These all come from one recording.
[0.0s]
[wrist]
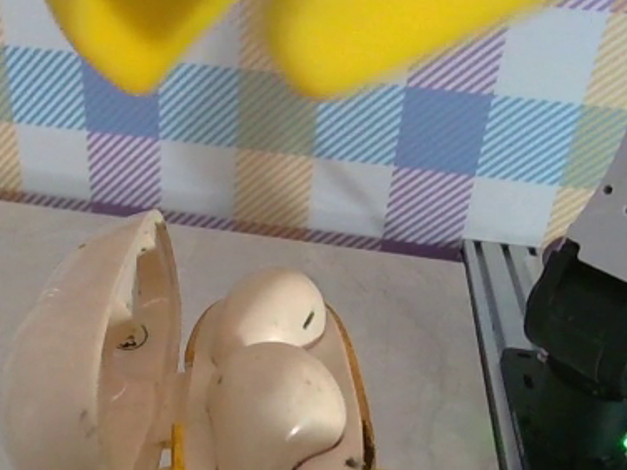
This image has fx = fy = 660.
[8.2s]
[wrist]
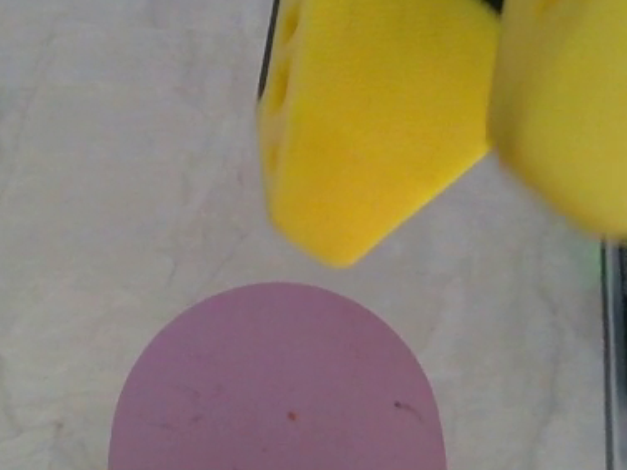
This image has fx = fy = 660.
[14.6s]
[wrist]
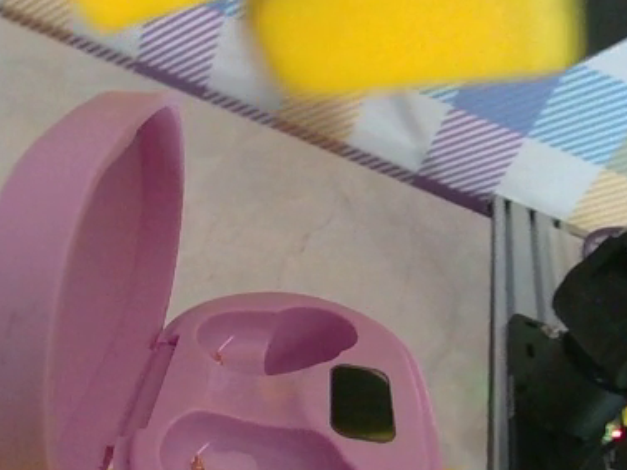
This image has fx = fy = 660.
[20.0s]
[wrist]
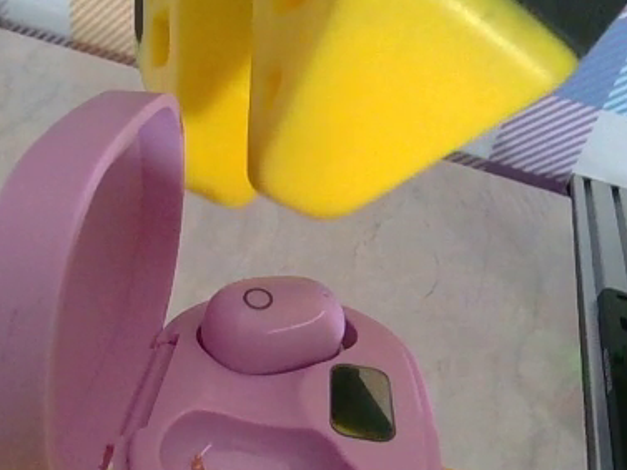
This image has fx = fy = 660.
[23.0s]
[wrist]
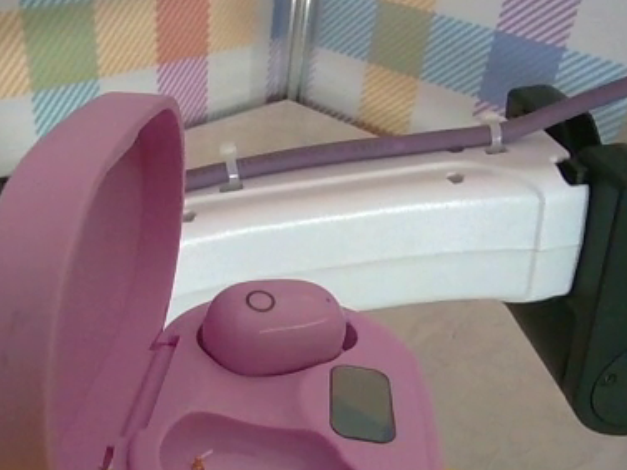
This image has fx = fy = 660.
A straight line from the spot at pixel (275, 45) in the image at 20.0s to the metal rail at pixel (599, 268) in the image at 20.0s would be 56.5 centimetres long.
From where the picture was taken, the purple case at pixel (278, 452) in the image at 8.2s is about 7.0 centimetres away.
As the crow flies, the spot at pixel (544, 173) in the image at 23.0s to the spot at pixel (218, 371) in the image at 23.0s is 16.9 centimetres.
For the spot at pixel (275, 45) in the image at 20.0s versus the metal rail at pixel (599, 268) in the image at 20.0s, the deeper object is the metal rail at pixel (599, 268) in the image at 20.0s.
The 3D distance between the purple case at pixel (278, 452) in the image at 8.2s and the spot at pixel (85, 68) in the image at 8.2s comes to 37.6 centimetres.
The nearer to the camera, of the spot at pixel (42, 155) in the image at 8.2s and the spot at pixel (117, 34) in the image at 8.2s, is the spot at pixel (42, 155) in the image at 8.2s.
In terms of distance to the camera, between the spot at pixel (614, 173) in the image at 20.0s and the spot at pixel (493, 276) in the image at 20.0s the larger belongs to the spot at pixel (614, 173) in the image at 20.0s.
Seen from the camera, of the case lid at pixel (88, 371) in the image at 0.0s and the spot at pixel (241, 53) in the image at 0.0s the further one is the spot at pixel (241, 53) in the image at 0.0s.
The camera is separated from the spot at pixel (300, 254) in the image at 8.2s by 37.3 centimetres.
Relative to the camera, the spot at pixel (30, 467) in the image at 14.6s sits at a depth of 5.8 centimetres.
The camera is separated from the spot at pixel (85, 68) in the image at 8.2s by 39.7 centimetres.
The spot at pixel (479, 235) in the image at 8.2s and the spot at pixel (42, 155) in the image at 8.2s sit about 26.9 centimetres from each other.
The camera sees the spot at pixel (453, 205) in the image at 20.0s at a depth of 62.5 centimetres.
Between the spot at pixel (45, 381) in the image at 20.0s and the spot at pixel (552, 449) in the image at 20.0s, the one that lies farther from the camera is the spot at pixel (552, 449) in the image at 20.0s.
